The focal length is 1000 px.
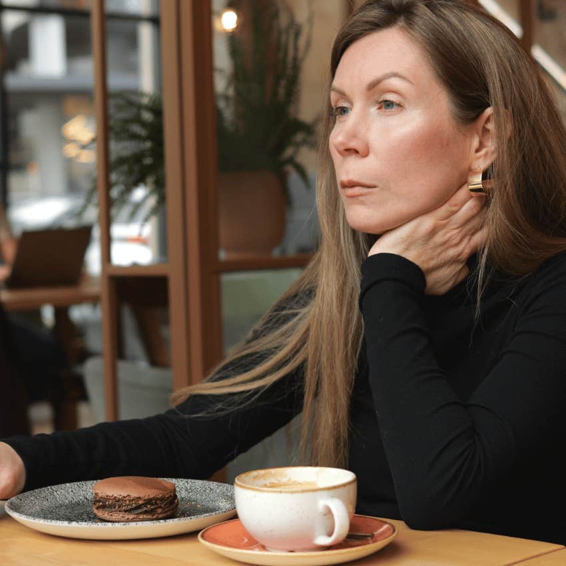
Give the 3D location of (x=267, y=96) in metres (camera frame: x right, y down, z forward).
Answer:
(-0.04, -0.47, 2.49)

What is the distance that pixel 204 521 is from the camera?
95cm

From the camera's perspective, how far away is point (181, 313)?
235 cm

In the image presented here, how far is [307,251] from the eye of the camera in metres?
2.55

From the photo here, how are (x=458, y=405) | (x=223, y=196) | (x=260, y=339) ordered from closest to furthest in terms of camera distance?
1. (x=458, y=405)
2. (x=260, y=339)
3. (x=223, y=196)

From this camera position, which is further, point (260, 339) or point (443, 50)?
point (260, 339)

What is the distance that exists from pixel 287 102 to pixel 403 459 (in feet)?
5.26

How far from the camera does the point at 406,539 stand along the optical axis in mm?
943

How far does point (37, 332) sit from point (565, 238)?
312 centimetres

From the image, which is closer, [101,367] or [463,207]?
[463,207]

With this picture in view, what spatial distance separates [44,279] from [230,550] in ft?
11.1

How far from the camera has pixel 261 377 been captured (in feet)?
4.75

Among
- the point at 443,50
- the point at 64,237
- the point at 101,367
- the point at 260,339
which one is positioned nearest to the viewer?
the point at 443,50

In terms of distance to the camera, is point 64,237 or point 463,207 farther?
point 64,237

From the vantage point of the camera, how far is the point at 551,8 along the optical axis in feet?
10.5

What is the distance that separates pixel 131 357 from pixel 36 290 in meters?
1.54

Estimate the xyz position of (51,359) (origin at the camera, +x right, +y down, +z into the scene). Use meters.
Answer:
(-0.93, 0.31, 4.00)

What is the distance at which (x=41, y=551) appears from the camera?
36.3 inches

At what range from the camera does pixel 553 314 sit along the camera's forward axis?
117cm

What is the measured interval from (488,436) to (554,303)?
8.5 inches

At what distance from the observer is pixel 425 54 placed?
1258mm

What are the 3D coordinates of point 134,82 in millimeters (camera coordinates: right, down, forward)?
(-383, -516, 2570)

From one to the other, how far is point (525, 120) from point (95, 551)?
765mm
